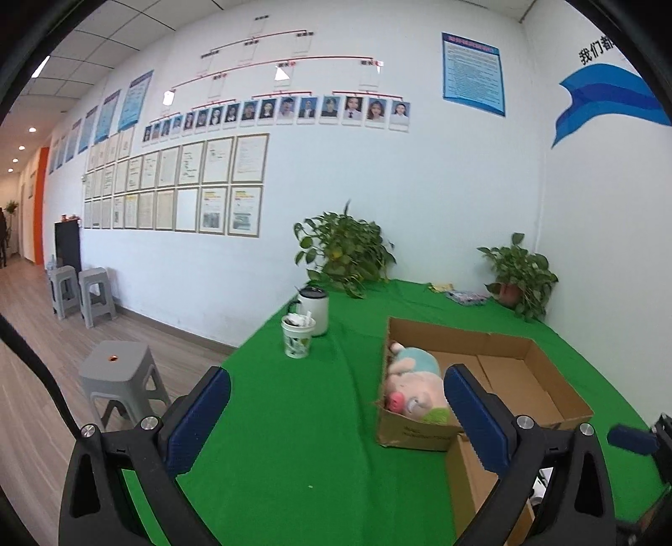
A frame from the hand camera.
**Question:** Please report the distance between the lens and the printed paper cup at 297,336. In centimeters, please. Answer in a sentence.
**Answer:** The distance from the camera to the printed paper cup at 297,336 is 55.1 cm.

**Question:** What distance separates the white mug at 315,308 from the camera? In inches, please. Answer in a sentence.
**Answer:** From the lens, the white mug at 315,308 is about 26.0 in away.

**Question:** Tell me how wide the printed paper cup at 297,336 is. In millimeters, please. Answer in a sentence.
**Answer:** Edge to edge, the printed paper cup at 297,336 spans 66 mm.

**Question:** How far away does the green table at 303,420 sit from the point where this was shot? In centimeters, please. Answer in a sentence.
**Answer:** From the viewpoint of this photo, the green table at 303,420 is 38.3 cm away.

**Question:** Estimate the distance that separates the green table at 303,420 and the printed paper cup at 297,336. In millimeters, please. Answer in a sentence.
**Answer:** distance from the green table at 303,420 to the printed paper cup at 297,336 is roughly 205 mm

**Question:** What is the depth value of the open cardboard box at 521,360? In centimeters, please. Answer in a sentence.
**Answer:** Along the camera's viewing axis, the open cardboard box at 521,360 is 60.9 cm out.

